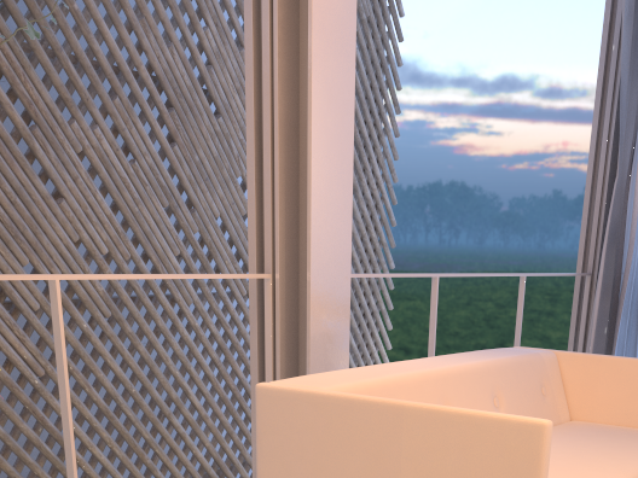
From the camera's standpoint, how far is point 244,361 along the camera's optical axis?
4897mm

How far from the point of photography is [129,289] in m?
4.28

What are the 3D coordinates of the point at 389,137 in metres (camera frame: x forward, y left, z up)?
(6.22, -0.39, 0.51)

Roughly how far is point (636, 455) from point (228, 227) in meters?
3.12

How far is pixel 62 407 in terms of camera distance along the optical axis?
1781mm

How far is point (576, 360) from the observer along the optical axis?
91.3 inches

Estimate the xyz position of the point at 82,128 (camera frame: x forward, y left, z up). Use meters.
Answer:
(4.02, 0.81, 0.33)

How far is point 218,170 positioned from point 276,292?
8.32ft

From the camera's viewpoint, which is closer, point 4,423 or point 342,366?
point 342,366

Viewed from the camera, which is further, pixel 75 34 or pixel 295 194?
pixel 75 34

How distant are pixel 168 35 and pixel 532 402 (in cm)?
272

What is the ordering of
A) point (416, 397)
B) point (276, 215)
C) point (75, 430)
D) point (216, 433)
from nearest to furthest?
point (416, 397), point (276, 215), point (75, 430), point (216, 433)

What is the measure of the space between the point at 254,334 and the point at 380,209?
12.9 feet

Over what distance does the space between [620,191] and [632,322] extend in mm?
431

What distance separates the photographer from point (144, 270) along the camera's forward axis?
14.0 ft

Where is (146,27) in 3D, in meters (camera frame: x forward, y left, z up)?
(4.35, 0.61, 0.68)

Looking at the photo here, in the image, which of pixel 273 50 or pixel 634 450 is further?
pixel 273 50

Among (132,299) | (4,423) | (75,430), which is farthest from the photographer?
(132,299)

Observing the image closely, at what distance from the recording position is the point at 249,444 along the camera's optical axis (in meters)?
5.01

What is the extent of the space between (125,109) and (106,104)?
3.9 inches

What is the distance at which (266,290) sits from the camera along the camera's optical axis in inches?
88.5

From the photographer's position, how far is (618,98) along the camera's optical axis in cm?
376

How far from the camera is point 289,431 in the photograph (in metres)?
1.59
